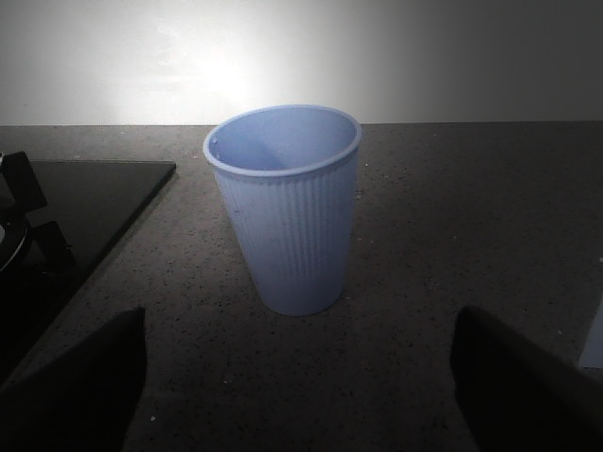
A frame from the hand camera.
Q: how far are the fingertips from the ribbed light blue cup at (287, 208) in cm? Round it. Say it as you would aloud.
ten centimetres
